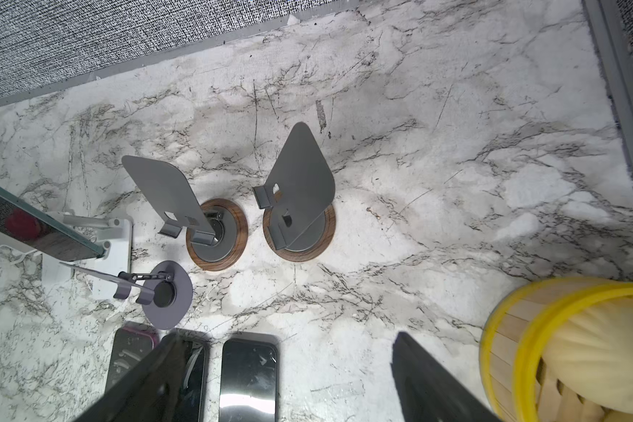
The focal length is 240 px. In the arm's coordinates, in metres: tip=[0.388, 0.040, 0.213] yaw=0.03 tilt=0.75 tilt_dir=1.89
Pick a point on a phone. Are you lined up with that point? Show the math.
Phone: pixel (250, 358)
Where the gripper would land if lowered vertically: (332, 302)
Gap right in the picture ≈ -0.098 m
Gap up in the picture ≈ -0.061 m
Picture right, in the arm's axes = (cos(yaw), sin(yaw)) = (cos(0.03), sin(0.03)) = (1.000, 0.030)
Picture up, in the arm's axes = (-sin(yaw), cos(yaw)) = (-0.030, 1.000)
Move = gap right × picture right + gap up × picture up = -0.098 × (1.000, 0.030) + (-0.061) × (-0.030, 1.000) = (-0.096, -0.064) m
New position = tip + move = (0.388, 0.040) + (-0.096, -0.064) = (0.292, -0.024) m
Length of the move = √((-0.096)² + (-0.064)²) = 0.115 m
Lined up (within 0.02 m)? 0.115 ≥ 0.02, so no
